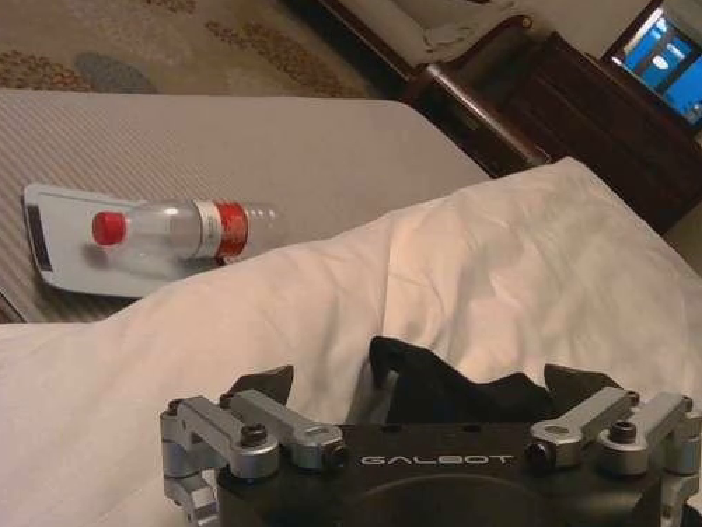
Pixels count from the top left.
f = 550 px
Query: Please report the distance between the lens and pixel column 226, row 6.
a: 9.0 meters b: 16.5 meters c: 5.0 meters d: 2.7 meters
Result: d
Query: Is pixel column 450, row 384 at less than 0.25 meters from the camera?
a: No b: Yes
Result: a
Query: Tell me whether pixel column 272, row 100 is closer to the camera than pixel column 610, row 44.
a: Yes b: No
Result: a
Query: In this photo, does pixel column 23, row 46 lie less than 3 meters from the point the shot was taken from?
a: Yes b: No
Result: a
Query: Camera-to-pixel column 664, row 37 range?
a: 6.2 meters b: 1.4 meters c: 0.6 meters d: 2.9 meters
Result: d
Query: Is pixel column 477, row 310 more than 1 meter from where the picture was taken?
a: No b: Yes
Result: a
